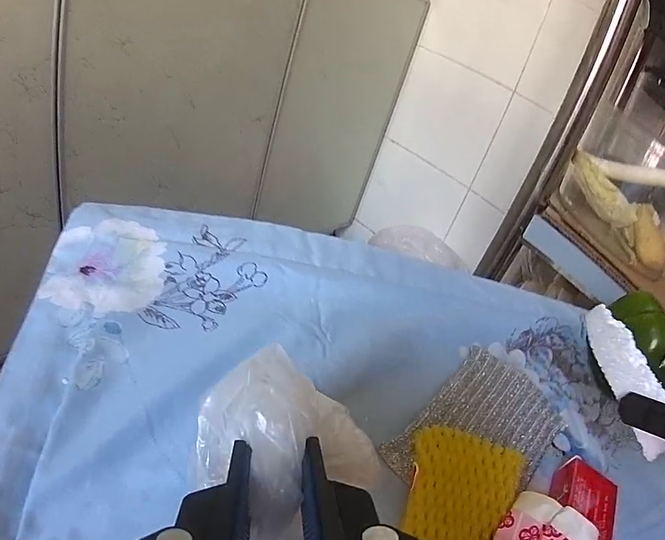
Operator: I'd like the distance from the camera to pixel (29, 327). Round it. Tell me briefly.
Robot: Approximately 21 cm.
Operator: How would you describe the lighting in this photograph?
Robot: Bright, with some soft shadows
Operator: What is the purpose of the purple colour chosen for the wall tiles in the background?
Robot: The wall tiles are white, not purple.
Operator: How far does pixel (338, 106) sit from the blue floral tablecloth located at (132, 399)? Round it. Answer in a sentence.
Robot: My estimate is 82 cm.
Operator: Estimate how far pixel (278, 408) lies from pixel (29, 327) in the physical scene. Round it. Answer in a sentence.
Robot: My estimate is 17 cm.
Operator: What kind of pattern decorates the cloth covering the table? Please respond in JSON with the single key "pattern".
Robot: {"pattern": "floral"}
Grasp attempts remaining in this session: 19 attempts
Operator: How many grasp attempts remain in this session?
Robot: 19 attempts
